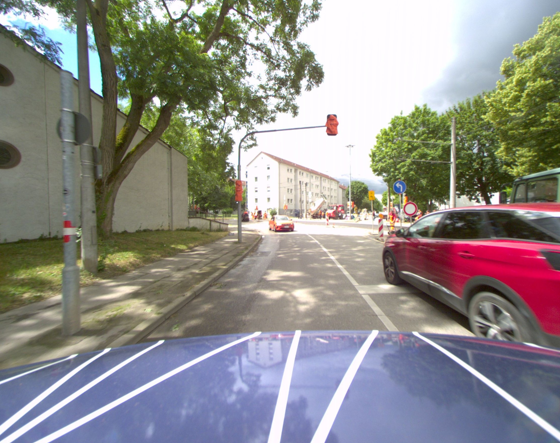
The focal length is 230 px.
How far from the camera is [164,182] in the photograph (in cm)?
1301

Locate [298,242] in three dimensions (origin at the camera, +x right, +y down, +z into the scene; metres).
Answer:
(1.10, 1.23, 13.25)

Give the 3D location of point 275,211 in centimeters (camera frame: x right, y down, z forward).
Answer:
(-79, -247, 5403)

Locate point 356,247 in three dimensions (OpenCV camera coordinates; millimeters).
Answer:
(3871, 1297, 11177)

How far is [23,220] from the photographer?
822cm

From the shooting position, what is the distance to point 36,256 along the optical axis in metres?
6.45

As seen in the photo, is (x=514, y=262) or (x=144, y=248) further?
(x=144, y=248)

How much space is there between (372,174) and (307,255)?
24.7 metres

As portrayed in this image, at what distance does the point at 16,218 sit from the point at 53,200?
1.07 metres

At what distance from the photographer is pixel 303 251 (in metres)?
10.4

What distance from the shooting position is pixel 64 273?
18.3 ft

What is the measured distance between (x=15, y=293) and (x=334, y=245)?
10893 mm

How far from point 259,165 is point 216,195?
16.4m

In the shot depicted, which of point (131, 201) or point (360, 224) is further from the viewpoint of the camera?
point (360, 224)

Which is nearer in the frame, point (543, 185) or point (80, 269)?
point (543, 185)

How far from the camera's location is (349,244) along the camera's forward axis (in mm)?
12277

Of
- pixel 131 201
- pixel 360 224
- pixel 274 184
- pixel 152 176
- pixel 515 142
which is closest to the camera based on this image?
pixel 131 201

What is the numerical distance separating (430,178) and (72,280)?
2976cm

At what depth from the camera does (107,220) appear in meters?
7.99

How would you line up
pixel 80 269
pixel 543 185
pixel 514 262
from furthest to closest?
pixel 80 269 → pixel 543 185 → pixel 514 262

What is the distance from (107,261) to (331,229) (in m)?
18.8

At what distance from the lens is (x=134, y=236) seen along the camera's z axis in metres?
11.3

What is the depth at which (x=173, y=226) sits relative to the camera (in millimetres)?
13874
